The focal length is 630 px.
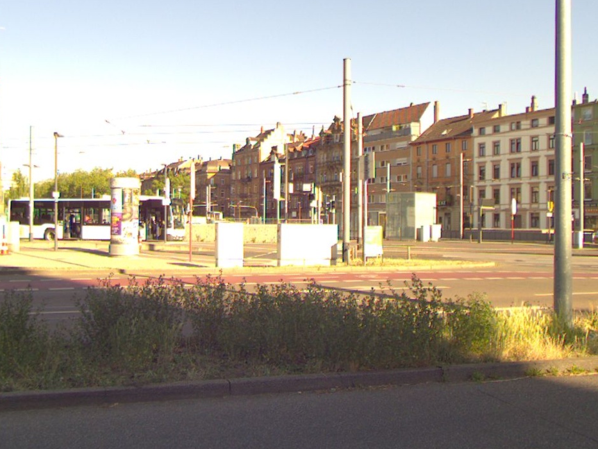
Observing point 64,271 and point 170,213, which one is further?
point 170,213

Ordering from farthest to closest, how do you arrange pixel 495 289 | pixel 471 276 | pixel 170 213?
pixel 170 213
pixel 471 276
pixel 495 289

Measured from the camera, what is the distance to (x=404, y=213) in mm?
57593

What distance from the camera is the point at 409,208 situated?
5710 cm

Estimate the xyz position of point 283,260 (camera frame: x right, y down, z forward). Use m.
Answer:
(-0.54, 1.07, 20.01)

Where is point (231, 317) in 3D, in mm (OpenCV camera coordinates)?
(-803, 1039, 7367)

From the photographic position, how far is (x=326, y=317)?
6112mm

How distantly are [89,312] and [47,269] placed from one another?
35.0 feet

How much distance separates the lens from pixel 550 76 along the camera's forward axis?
8094 mm

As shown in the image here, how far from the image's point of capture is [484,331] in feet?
22.1

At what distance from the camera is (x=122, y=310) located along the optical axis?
6.79 meters

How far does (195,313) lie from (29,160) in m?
34.8

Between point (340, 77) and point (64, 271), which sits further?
point (340, 77)

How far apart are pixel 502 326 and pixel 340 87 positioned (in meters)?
17.8

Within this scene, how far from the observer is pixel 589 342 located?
713 centimetres

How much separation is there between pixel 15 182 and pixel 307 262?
66.4m

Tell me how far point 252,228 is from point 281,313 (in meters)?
42.2

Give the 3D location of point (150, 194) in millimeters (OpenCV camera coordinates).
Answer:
(-9422, -1835, 39136)

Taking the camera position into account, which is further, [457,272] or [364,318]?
[457,272]

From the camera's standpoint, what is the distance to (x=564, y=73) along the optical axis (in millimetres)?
8126

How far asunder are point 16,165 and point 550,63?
7699 cm

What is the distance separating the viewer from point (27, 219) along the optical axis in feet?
124

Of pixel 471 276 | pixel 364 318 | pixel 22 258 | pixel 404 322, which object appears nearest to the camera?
pixel 364 318
